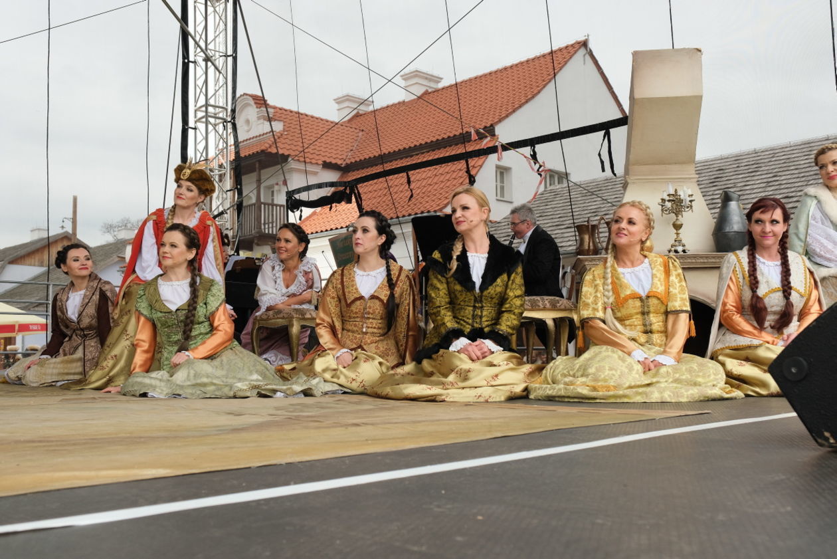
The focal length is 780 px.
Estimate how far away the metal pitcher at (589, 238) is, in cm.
727.7
